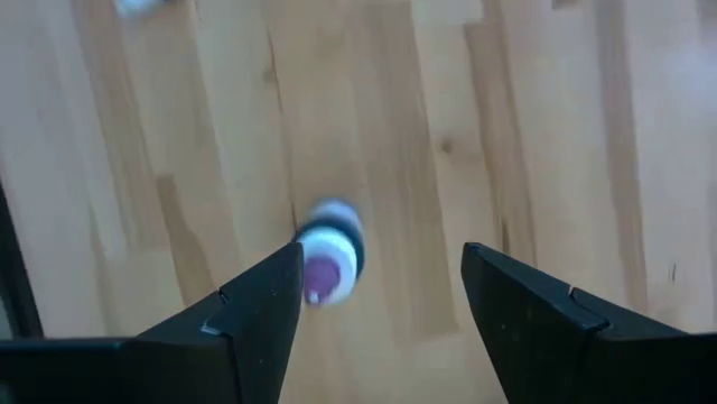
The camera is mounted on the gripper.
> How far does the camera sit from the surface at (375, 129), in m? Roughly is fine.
0.23 meters
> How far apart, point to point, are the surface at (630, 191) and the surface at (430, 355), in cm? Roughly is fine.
17 centimeters
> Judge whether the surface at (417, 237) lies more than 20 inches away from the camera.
no
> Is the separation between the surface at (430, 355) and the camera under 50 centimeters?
yes
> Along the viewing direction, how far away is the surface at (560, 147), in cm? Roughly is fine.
23 centimeters
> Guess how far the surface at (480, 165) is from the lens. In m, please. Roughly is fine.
0.23 meters
